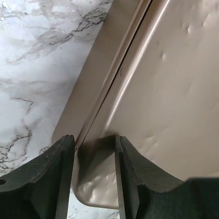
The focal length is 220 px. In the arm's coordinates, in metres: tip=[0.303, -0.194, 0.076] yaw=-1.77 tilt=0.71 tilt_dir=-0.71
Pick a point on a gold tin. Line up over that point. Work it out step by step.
Gold tin: pixel (186, 76)
Where the gripper would land: (93, 140)
Gap right in the image ≈ 0.068 m
Gap up in the image ≈ 0.040 m
Image right, in the arm's axes = (cos(yaw), sin(yaw)) = (cos(-1.77), sin(-1.77)) = (-0.198, -0.980)
Image up, in the arm's axes = (-sin(yaw), cos(yaw)) = (0.980, -0.198)
Move = gap right × image right + gap up × image up = 0.068 × (-0.198, -0.980) + 0.040 × (0.980, -0.198) = (0.026, -0.075) m
Goal = tip + move = (0.303, -0.194) + (0.026, -0.075) = (0.329, -0.269) m
Distance to move = √(0.026² + (-0.075)²) = 0.079 m
Lined up to begin with (within 0.02 m)? 0.079 ≥ 0.02, so no
